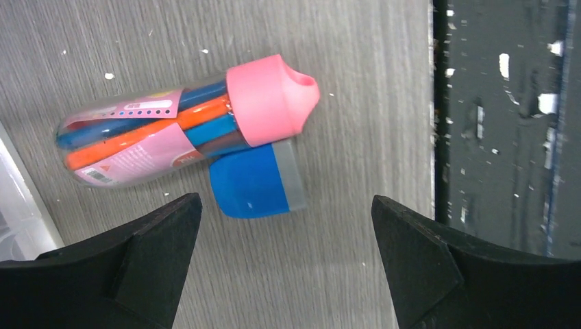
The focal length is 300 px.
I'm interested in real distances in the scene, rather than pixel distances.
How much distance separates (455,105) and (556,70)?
0.180ft

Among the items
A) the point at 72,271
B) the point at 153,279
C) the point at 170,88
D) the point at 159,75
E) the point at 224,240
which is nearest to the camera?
the point at 72,271

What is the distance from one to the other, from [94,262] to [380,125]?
15.4 cm

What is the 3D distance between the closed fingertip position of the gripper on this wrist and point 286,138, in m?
0.04

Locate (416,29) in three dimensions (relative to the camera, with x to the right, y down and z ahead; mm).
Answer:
(70, -75, 163)

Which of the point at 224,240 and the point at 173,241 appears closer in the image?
the point at 173,241

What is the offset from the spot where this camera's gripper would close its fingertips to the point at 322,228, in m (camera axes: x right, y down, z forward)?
(0.024, 0.024, 0.047)

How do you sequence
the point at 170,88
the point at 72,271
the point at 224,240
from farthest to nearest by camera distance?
the point at 224,240, the point at 170,88, the point at 72,271

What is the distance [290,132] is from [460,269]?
9.6cm

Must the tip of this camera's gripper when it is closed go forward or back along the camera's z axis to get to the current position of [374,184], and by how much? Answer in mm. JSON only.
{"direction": "forward", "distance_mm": 38}

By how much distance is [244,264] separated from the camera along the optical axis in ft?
0.68

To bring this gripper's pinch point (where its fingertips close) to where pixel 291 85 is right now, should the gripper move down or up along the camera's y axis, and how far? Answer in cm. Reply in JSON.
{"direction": "up", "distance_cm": 5.5}

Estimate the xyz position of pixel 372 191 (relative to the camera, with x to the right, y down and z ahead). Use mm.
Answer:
(52, 17, 188)

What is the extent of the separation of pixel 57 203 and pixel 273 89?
0.585 feet

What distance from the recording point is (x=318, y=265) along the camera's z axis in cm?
20.4

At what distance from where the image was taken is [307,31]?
16.6cm

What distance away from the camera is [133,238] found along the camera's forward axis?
0.289ft

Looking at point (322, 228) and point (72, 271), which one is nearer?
point (72, 271)

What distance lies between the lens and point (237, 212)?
0.17 meters

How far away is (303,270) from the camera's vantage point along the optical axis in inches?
8.10

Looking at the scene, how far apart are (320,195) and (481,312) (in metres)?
0.13

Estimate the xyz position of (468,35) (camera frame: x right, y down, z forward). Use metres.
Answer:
(0.098, -0.071, 0.161)

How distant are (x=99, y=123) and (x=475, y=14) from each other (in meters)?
0.20

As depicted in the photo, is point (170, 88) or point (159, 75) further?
point (159, 75)

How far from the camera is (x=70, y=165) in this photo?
146 mm

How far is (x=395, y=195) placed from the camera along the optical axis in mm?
188

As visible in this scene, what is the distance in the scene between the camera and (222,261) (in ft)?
0.68
